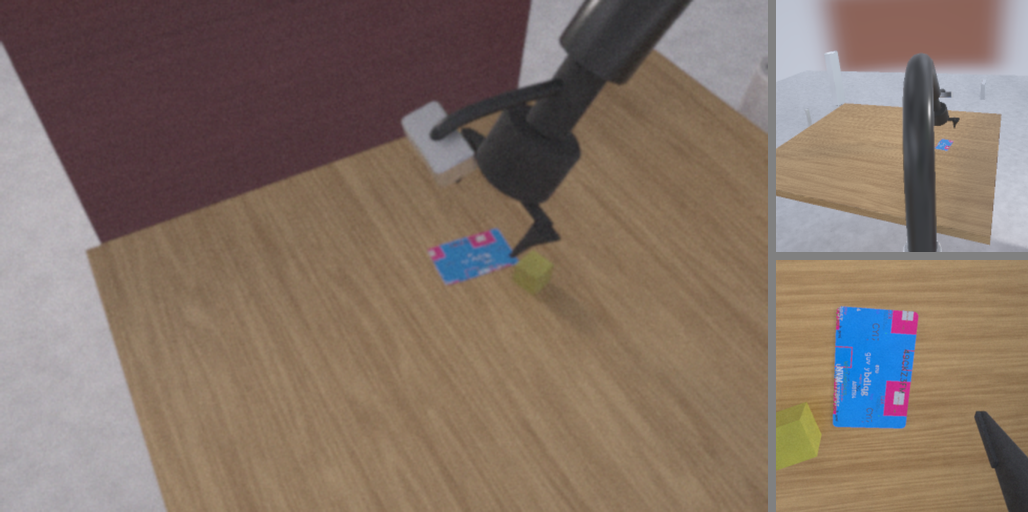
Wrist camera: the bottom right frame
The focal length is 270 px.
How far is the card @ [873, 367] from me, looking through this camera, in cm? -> 18.7 cm
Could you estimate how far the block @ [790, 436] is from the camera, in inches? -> 6.5 in
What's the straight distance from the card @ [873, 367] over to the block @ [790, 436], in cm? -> 7.0 cm
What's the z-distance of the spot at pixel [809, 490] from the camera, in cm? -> 21.2 cm
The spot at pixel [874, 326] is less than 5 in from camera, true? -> nope
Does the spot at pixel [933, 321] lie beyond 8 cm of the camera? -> yep
